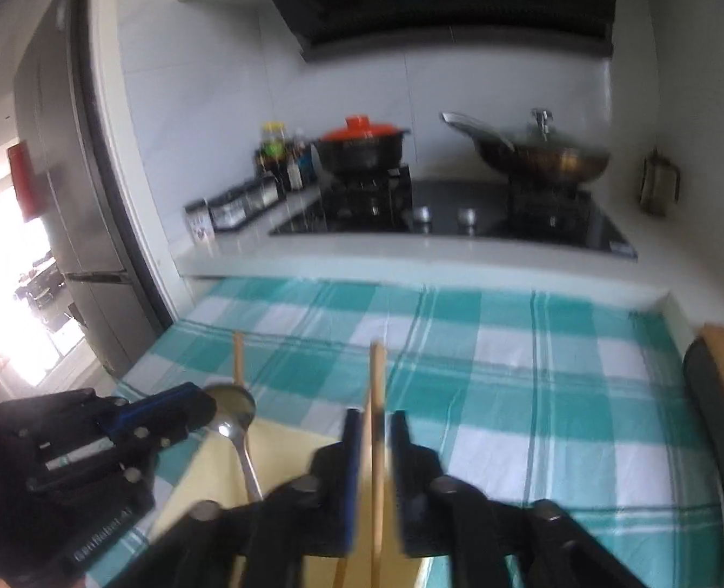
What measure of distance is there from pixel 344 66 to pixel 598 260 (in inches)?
35.86

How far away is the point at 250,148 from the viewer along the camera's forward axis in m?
0.957

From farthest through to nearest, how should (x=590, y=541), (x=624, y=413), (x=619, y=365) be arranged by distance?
(x=619, y=365)
(x=624, y=413)
(x=590, y=541)

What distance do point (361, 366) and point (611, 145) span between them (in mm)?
949

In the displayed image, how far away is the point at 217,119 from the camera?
804 millimetres

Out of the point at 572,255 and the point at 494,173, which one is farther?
the point at 494,173

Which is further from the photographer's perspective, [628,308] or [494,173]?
[494,173]

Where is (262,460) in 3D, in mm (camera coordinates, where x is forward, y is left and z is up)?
(200, 69, -112)

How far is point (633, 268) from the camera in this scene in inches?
16.50

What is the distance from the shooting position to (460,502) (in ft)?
0.195

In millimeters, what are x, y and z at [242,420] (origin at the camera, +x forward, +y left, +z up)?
(190, 77, -78)

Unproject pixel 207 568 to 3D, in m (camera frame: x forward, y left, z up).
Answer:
(0.042, 0.031, -0.051)

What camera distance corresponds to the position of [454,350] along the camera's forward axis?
0.410m

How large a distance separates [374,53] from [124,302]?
109.1 centimetres

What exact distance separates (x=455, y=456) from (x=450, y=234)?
403 millimetres

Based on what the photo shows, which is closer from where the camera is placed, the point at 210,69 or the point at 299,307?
the point at 299,307

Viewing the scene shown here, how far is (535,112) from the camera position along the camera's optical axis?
0.567 meters

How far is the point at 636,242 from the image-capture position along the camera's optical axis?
1.637 feet

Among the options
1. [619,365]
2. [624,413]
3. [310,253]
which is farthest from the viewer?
[310,253]

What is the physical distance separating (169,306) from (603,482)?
91.4cm

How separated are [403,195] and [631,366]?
63.7cm

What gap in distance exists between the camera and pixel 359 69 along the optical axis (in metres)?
0.874

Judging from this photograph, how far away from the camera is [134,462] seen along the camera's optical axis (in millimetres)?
105
